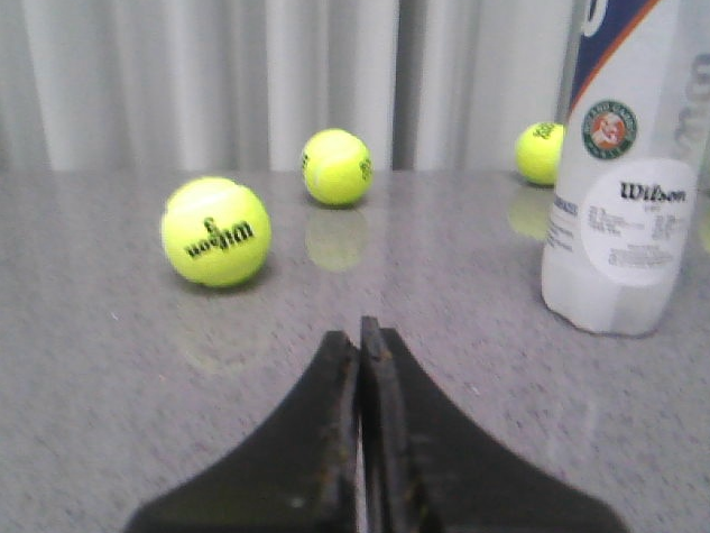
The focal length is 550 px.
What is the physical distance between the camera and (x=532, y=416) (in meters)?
0.254

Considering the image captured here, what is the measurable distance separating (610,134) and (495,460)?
256 millimetres

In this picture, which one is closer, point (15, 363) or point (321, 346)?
point (321, 346)

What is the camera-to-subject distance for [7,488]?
0.692 ft

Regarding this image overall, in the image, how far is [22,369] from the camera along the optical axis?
27.8cm

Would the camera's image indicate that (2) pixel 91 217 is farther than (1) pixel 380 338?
Yes

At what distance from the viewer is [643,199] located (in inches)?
11.27

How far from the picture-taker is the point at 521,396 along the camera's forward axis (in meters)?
0.268

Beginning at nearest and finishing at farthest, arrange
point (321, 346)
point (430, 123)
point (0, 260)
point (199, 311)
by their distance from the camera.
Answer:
point (321, 346), point (199, 311), point (0, 260), point (430, 123)

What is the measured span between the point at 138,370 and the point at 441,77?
1.582 feet

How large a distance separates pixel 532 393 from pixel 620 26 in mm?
183

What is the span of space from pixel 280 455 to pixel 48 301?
0.325 metres

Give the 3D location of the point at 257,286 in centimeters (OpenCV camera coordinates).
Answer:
(-6.5, 1.3, 36.7)

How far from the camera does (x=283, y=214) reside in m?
0.498

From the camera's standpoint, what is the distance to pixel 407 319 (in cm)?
33.2

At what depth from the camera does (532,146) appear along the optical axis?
58.2 centimetres

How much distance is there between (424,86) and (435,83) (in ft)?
0.045

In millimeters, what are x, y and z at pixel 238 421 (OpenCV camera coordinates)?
(-51, 68, 247)

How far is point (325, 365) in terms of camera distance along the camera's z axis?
104mm

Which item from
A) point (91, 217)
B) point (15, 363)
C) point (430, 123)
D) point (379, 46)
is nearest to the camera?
point (15, 363)

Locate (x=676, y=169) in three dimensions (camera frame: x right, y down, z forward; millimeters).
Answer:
(164, -49, 279)

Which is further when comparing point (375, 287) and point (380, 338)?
point (375, 287)
